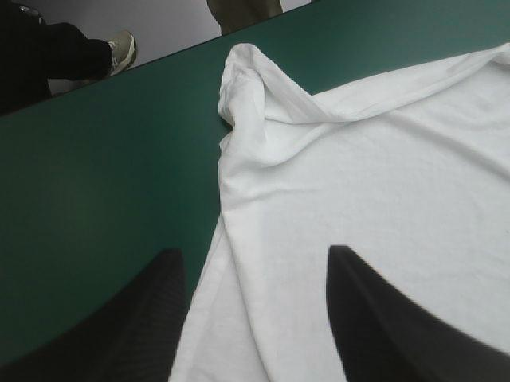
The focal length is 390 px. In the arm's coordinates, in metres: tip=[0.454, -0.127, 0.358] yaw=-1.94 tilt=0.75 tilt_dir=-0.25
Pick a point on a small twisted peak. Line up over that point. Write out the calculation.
Small twisted peak: pixel (243, 72)
Where the gripper would land: (287, 311)
Offset right in the image ≈ -0.037 m
Offset up in the image ≈ 0.274 m
Image right, in the arm's axes = (cos(yaw), sin(yaw)) = (cos(-1.94), sin(-1.94)) = (-0.361, -0.933)
Image up, in the arm's axes = (-sin(yaw), cos(yaw)) = (0.933, -0.361)
Move = offset right × image right + offset up × image up = -0.037 × (-0.361, -0.933) + 0.274 × (0.933, -0.361) = (0.269, -0.064) m
Target = tip + move = (0.454, -0.127) + (0.269, -0.064) = (0.723, -0.191) m
Length of the move = √(0.269² + (-0.064)²) = 0.277 m
Lined up before moving (within 0.02 m)? 0.277 ≥ 0.02, so no
